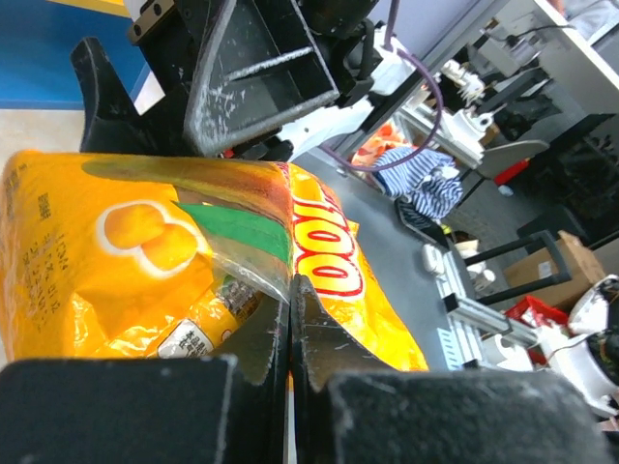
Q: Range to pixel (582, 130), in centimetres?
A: Measured from the camera, pixel (582, 130) is 481.2 centimetres away.
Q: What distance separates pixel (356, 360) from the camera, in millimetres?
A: The camera sees pixel (356, 360) at a depth of 77 millimetres.
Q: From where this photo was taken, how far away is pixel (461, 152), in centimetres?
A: From the lens, pixel (461, 152) is about 137.2 centimetres away.
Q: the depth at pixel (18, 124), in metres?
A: Looking through the camera, pixel (18, 124) is about 0.420 metres away.
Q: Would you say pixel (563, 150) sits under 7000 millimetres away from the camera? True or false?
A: True
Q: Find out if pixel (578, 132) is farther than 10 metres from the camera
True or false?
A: False
